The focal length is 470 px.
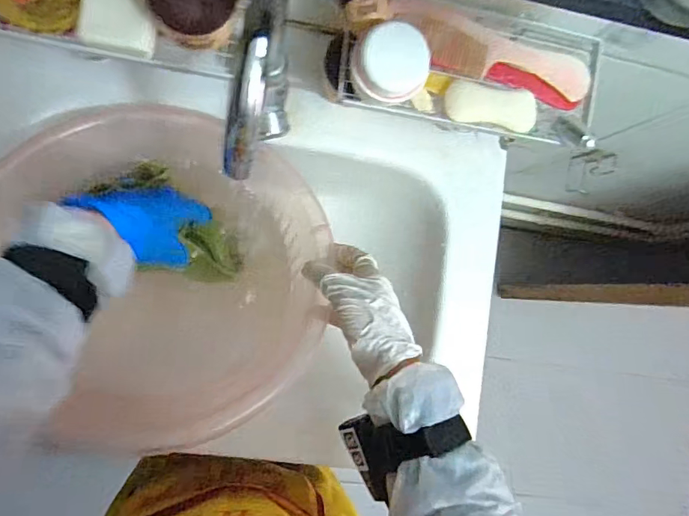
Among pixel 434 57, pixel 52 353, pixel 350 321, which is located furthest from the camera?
pixel 434 57

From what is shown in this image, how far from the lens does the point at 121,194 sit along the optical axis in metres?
0.508

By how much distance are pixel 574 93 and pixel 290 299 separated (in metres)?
0.377

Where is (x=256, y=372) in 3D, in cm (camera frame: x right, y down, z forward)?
(-10.5, 13.6, 55.6)

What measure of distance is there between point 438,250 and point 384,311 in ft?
0.678

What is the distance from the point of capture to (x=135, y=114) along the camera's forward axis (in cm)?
52.3

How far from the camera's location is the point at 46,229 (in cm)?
29.9

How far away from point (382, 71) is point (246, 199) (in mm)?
235

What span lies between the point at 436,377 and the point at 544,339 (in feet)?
1.667

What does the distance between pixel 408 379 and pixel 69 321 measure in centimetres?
23.9

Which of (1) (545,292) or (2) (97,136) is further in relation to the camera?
(1) (545,292)

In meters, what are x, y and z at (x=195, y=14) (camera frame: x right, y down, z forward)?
(-0.118, -0.191, 0.367)

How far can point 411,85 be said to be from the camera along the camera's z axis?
0.418 metres

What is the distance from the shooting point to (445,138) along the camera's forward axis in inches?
22.75

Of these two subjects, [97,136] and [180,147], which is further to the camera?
[180,147]

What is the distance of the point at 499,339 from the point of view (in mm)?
867

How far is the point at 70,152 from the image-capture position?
464 mm

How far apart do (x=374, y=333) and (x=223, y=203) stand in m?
0.270

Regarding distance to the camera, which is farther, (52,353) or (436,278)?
(436,278)

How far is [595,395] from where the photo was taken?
2.407ft

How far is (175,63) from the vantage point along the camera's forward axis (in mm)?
415

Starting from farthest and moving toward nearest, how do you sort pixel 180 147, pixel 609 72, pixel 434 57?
1. pixel 609 72
2. pixel 180 147
3. pixel 434 57

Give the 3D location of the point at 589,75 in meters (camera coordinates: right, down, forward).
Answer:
(0.245, -0.183, 0.486)
